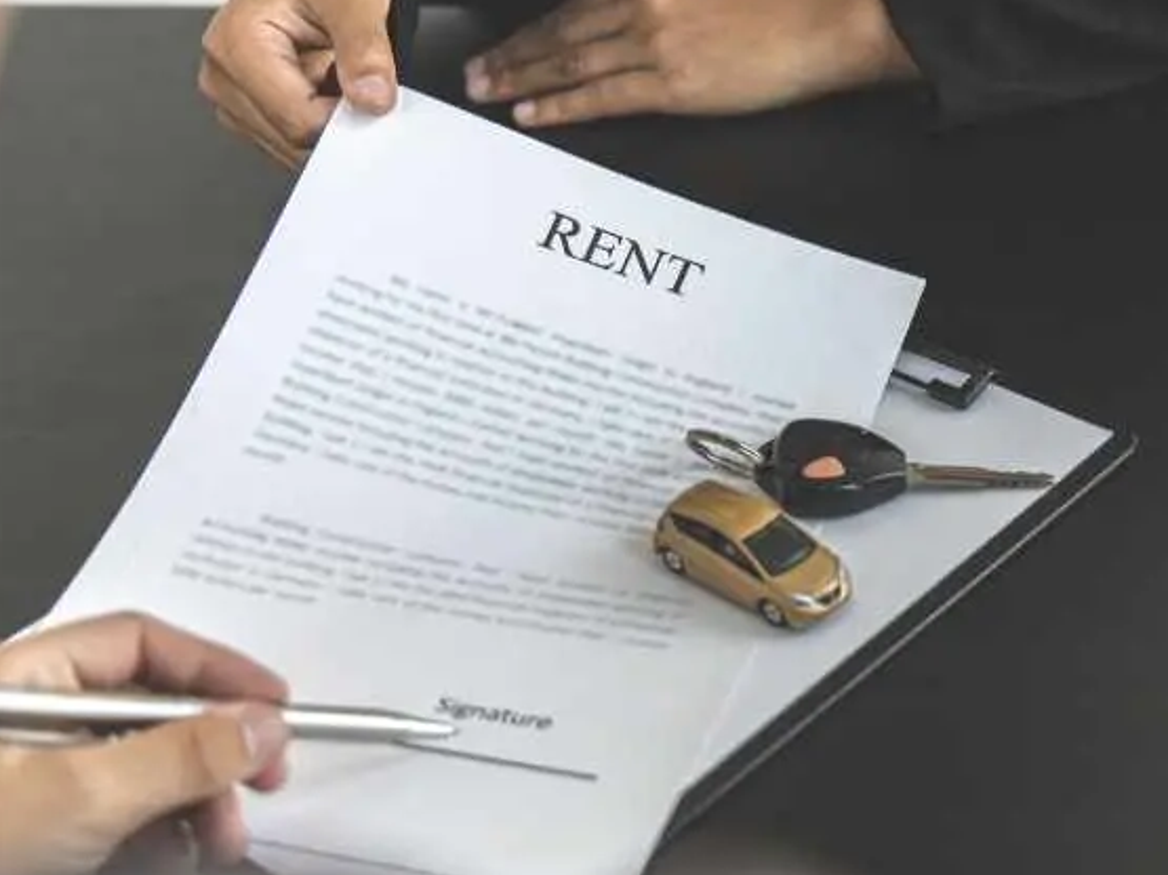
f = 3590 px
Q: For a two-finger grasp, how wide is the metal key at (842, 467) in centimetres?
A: 3 centimetres
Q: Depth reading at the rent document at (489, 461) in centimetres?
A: 118 centimetres
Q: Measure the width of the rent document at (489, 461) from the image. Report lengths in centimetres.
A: 21 centimetres
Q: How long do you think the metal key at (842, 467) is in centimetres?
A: 12 centimetres
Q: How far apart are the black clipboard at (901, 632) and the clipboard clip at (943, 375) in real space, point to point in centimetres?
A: 14 centimetres
